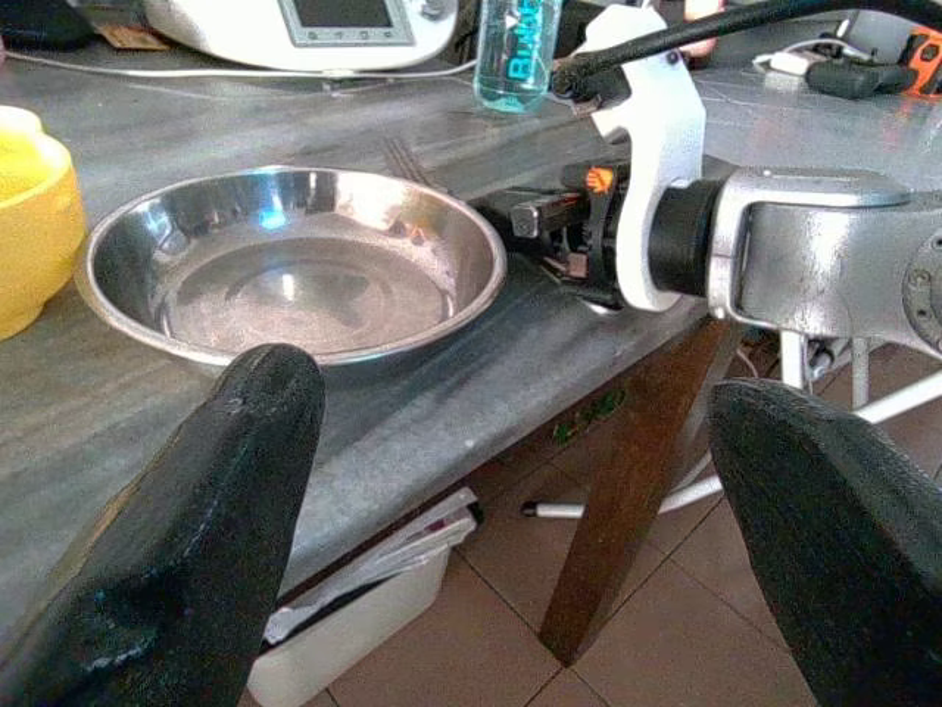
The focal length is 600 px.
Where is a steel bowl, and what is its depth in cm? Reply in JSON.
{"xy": [296, 271], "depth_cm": 26.8}
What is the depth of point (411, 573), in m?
0.74
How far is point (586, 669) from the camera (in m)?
0.85
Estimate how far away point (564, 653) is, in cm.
83.5
